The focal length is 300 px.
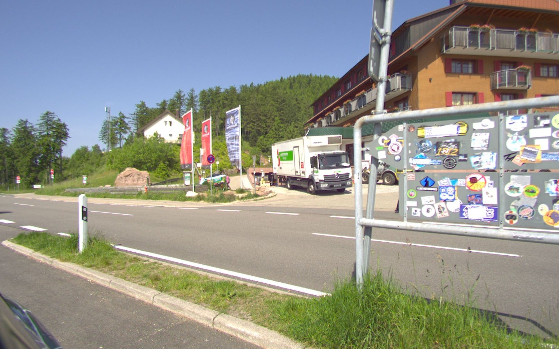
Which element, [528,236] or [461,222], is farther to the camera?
[461,222]

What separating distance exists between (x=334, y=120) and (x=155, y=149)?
25093 mm

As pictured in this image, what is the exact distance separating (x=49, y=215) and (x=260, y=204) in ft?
33.2

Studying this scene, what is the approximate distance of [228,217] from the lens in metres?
11.8

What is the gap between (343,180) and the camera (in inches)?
731

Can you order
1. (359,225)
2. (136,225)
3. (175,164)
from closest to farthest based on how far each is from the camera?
(359,225), (136,225), (175,164)

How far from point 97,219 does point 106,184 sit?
91.4 ft

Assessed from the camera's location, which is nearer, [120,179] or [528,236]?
[528,236]

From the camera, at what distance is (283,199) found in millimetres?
18736

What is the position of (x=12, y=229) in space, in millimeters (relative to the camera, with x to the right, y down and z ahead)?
(-8230, 1651, 9178)

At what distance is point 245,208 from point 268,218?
4287 millimetres

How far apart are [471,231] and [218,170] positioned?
45887 millimetres

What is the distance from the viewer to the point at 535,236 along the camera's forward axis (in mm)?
7097

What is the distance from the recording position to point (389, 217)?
10791mm

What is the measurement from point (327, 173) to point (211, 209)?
7.07 meters

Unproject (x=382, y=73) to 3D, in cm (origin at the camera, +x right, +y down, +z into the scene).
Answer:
(76, -73, 226)

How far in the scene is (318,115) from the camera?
51715mm

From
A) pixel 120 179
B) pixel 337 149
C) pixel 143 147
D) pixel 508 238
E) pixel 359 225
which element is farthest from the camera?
pixel 143 147

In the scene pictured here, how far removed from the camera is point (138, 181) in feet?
115

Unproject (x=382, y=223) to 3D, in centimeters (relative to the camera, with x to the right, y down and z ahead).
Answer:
(310, 144, 919)

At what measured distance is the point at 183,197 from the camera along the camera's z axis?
19.8 metres

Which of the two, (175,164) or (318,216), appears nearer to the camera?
(318,216)

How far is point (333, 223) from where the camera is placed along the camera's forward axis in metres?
9.57
